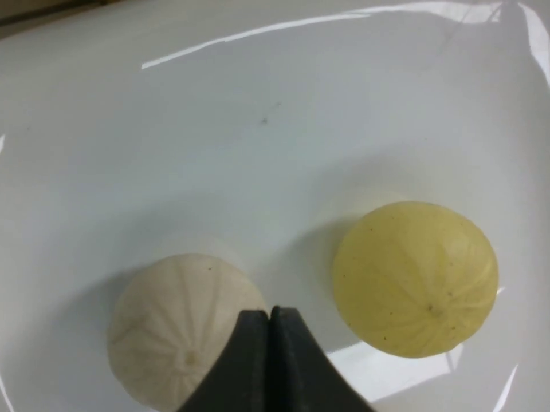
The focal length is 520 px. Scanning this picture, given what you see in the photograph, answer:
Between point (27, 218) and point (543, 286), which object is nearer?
point (27, 218)

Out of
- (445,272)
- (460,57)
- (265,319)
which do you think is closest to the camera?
(265,319)

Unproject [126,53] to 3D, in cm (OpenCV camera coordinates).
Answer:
(-4.6, -4.7, 15.8)

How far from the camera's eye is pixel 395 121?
0.195 meters

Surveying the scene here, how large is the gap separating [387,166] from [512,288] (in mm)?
79

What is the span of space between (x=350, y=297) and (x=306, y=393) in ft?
0.299

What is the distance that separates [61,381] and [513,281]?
182 millimetres

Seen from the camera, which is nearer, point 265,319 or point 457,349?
point 265,319

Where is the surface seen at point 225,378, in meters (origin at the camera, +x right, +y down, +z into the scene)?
(-0.008, 0.028, 0.084)

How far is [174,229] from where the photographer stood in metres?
0.178

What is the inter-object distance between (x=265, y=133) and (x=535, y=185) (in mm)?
121

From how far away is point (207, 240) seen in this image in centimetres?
18.1

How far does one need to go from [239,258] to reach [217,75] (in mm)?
64

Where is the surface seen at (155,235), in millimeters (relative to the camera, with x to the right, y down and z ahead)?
(-41, 10, 176)

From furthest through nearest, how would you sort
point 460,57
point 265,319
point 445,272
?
point 460,57 > point 445,272 > point 265,319

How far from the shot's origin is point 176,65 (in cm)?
16.6

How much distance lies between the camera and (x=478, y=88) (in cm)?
20.6

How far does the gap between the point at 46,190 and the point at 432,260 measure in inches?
4.89

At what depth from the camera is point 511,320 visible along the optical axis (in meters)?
0.225

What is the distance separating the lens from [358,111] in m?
0.190

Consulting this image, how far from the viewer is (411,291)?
0.526 ft

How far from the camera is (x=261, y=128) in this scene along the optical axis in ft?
0.591

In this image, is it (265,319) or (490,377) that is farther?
(490,377)
